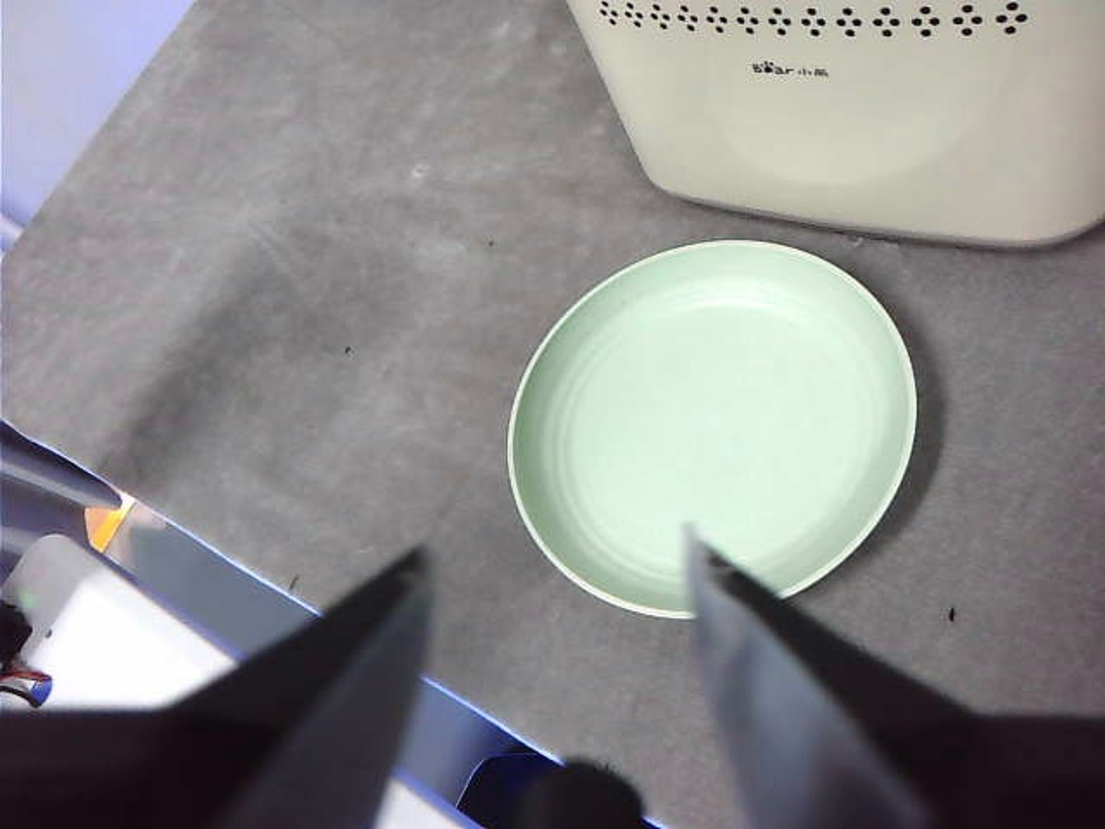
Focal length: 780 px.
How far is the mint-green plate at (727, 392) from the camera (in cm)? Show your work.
Physical size ≈ 19.4 cm
Opposite edges: (509, 468), (914, 384)
Size in the image = √((914 − 509)² + (468 − 384)²) = 414 px
Depth = focal length × physical size / size in the image = 780 × 19.4 / 414 = 36.6 cm
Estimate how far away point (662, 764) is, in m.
0.338
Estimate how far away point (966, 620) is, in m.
0.316
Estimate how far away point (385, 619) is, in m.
0.101
